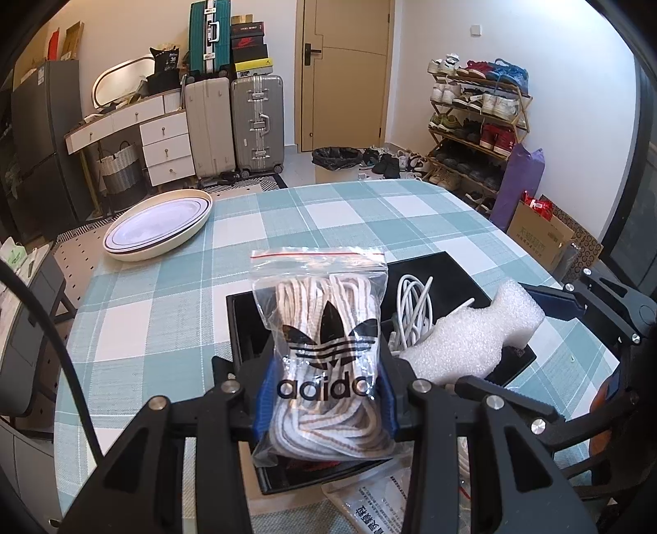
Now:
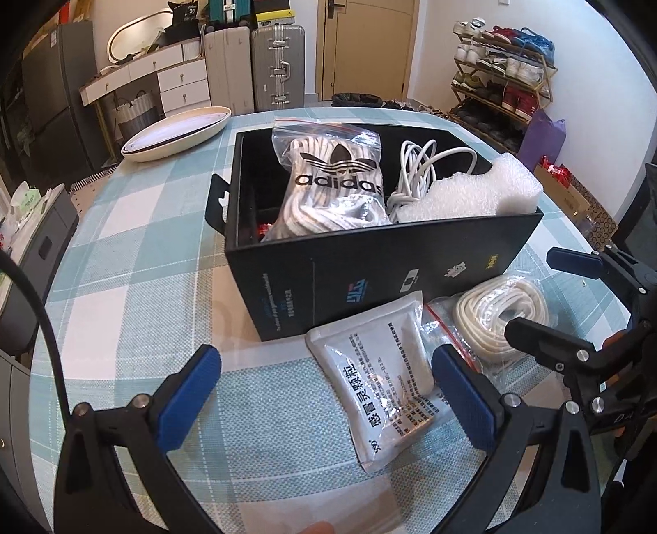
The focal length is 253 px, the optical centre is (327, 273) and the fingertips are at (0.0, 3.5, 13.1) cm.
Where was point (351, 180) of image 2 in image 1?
[343, 382]
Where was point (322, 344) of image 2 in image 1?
[336, 494]
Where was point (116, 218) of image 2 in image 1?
[108, 337]
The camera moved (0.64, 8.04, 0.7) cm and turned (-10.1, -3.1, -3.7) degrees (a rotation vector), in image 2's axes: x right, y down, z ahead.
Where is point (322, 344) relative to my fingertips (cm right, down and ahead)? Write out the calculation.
In image 1: (336, 494)
Lens distortion: too large to triangulate
Estimated depth ≈ 13.0 cm
Right of the camera = (x - centre x) × depth / focal length = (322 - 327) × 13.0 / 253 = -0.3 cm
Down from the camera = (y - centre y) × depth / focal length = (344 - 273) × 13.0 / 253 = 3.6 cm
From the fingertips = (right, down, depth) - fingertips = (-0.3, 3.6, 13.0) - (0.0, 3.5, 13.1) = (-0.3, 0.1, -0.1) cm
Would closing now pinch that exact spot? yes
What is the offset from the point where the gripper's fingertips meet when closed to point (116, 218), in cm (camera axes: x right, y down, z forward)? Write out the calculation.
In image 1: (108, 337)
Lens distortion: too large to triangulate
Estimated depth ≈ 20.2 cm
Right of the camera ≈ -23.4 cm
Down from the camera ≈ -6.1 cm
From the fingertips = (right, down, depth) - fingertips = (-23.4, -6.1, 20.2) - (0.0, 3.5, 13.1) = (-23.4, -9.6, 7.1) cm
Would closing now pinch that exact spot? no
